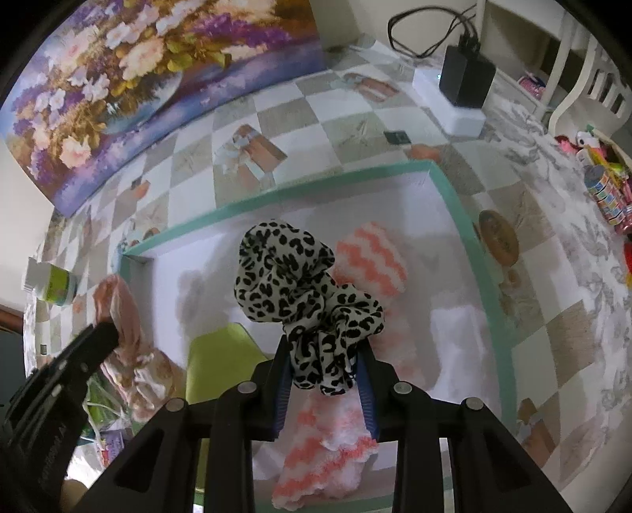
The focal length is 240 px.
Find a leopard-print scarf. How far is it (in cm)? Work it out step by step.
Position in the image: (300, 284)
Edge pixels: (242, 239), (355, 364)
Size in pixels = sqrt((355 - 242)^2 + (364 - 239)^2) = 169 px
Physical size ≈ 8.0 cm
Distance = focal length * physical size / size in pixels = 240 * 8.0 / 169 = 11.4 cm
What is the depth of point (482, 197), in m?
0.178
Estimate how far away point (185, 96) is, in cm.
24.0
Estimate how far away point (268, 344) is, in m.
0.168
